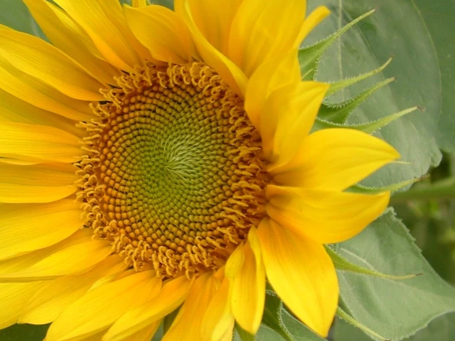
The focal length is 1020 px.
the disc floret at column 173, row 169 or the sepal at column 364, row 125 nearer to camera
sepal
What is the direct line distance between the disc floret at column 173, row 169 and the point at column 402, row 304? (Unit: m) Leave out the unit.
0.120
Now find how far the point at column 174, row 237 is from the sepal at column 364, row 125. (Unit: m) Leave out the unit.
0.108
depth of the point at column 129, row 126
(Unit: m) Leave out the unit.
0.463
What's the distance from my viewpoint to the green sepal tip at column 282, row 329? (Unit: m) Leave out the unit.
0.385
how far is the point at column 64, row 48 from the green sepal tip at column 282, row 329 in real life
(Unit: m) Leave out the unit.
0.151
